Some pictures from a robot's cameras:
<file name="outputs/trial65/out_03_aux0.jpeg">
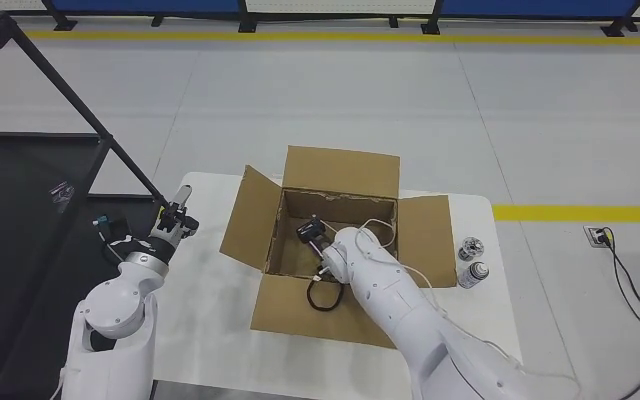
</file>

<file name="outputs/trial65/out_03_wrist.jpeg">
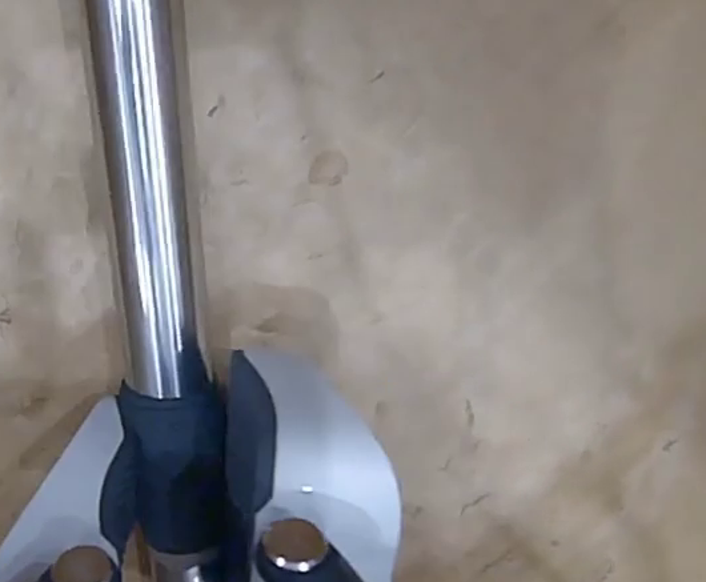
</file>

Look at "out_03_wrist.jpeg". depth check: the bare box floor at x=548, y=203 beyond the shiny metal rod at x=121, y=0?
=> Yep
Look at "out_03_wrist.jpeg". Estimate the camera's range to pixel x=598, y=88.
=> The distance from the camera to pixel x=598, y=88 is 131mm.
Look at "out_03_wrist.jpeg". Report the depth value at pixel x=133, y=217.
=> Measured from the camera, pixel x=133, y=217 is 107mm away.
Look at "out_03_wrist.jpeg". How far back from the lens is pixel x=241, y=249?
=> From where the picture was taken, pixel x=241, y=249 is about 125mm away.
